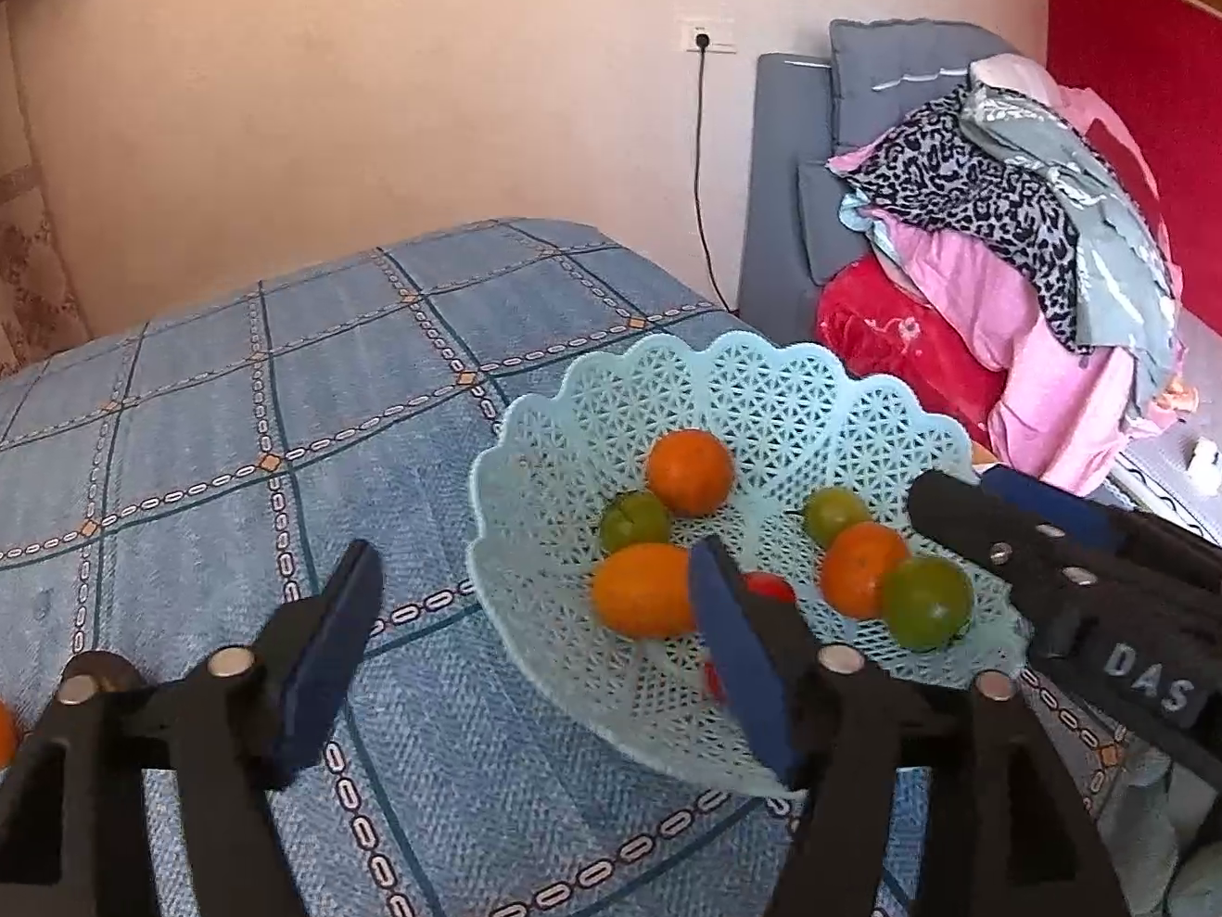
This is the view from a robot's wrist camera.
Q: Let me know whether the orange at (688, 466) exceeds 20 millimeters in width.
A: yep
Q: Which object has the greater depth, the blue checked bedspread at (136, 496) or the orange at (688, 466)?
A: The blue checked bedspread.
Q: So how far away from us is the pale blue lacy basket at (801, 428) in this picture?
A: The pale blue lacy basket at (801, 428) sits about 26.0 centimeters away.
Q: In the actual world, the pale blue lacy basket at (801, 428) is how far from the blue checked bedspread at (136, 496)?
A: roughly 36.8 centimeters
